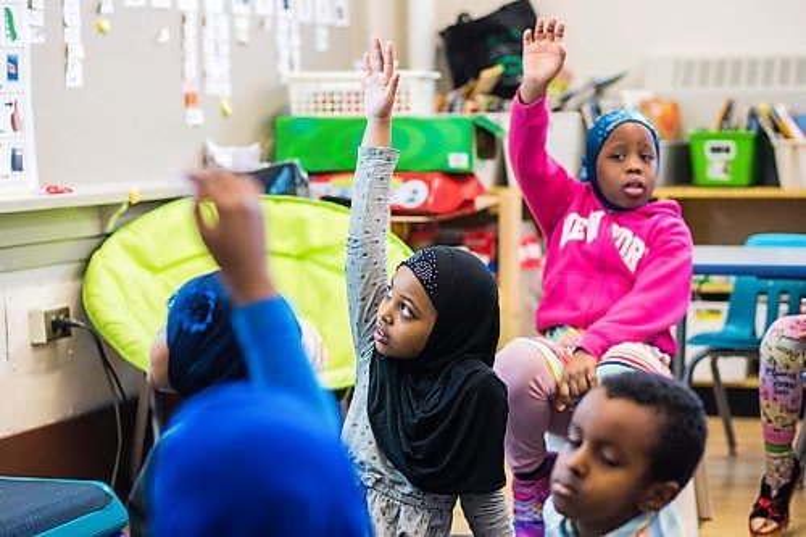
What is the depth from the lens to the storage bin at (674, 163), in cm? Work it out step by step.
Edge pixels: (674, 140), (674, 185)
True size across the view ≈ 15.9 cm
Size in pixels = 185 - 140 = 45 px
Focal length ≈ 1310 px
Depth = focal length · true size / size in pixels = 1310 · 15.9 / 45 = 462.9 cm
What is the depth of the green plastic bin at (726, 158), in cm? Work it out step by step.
Edge pixels: (690, 158), (755, 158)
True size across the view ≈ 22.3 cm
Size in pixels = 755 - 690 = 65 px
Depth = focal length · true size / size in pixels = 1310 · 22.3 / 65 = 449.4 cm
